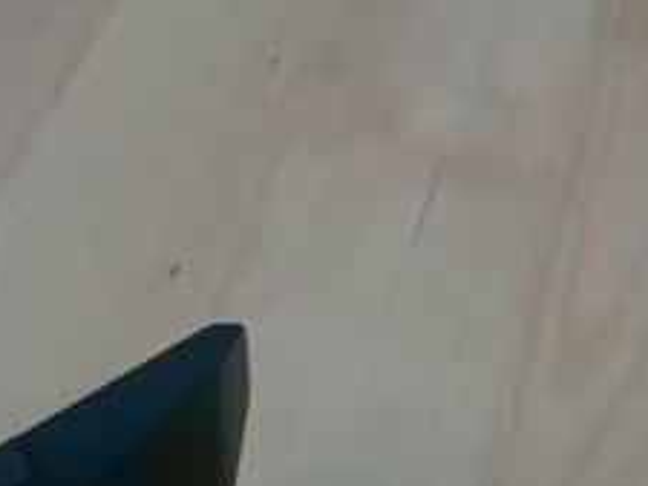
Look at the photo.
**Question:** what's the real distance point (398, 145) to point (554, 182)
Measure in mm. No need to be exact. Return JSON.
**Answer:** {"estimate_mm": 29}

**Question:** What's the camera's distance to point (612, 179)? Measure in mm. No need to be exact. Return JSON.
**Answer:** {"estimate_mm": 164}

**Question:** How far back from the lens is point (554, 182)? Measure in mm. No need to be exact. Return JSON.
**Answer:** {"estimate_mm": 165}

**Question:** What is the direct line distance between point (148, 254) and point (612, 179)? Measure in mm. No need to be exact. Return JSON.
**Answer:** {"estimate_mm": 83}

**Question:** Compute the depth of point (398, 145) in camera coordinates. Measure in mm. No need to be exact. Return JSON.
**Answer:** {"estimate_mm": 172}

